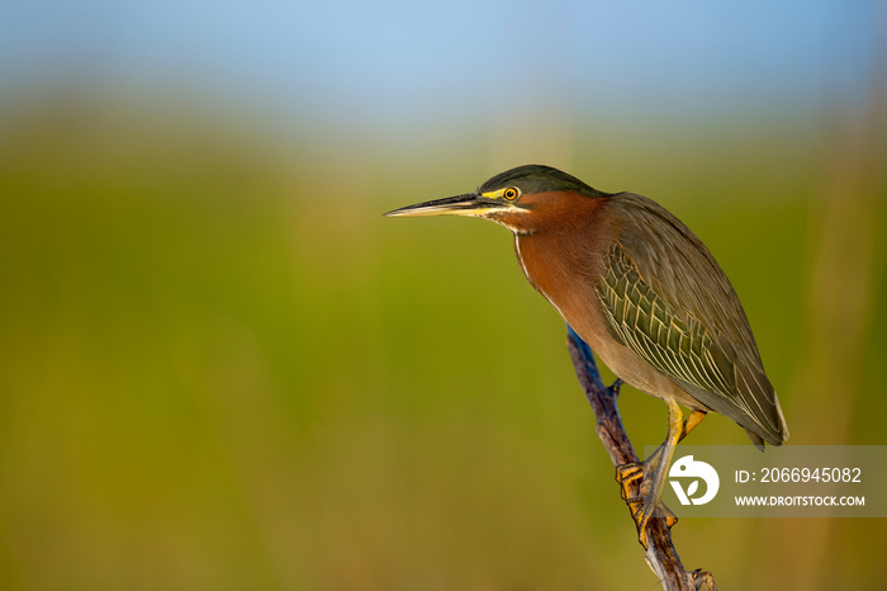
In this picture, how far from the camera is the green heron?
595 mm
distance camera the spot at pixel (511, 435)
812 mm
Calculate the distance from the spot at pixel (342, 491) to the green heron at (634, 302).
307 mm
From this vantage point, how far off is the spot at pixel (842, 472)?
714 mm
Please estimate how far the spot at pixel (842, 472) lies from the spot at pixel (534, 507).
231 mm
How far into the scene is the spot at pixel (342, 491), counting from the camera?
782 mm
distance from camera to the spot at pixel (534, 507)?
793 mm
